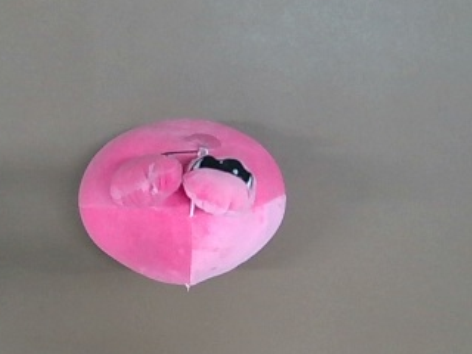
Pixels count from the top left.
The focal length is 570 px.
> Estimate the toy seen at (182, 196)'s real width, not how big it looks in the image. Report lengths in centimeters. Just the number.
17.6
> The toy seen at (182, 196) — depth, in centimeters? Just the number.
43.8
